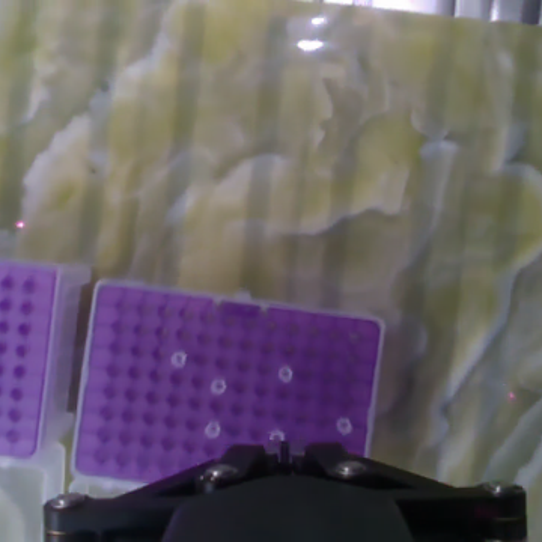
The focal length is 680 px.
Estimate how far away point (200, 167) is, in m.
0.326
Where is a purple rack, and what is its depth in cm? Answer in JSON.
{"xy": [214, 374], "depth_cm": 28.0}
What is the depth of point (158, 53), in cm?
32.5
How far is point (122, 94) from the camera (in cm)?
32.6
